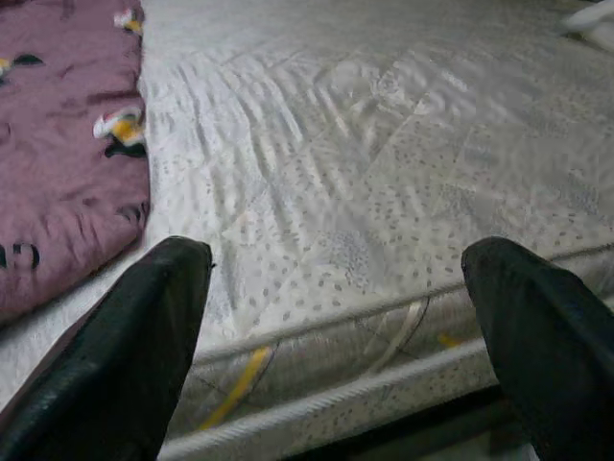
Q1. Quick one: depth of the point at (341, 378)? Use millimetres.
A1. Around 345 millimetres.

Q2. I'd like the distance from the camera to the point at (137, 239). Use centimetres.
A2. Somewhere near 39.7 centimetres.

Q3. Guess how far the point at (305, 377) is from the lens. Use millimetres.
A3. The depth is 333 millimetres.

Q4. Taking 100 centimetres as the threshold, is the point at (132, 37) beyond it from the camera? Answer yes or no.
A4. No

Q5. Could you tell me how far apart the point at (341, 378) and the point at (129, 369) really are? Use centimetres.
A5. Looks like 31.1 centimetres.

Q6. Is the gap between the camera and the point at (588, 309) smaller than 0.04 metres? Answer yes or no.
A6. No

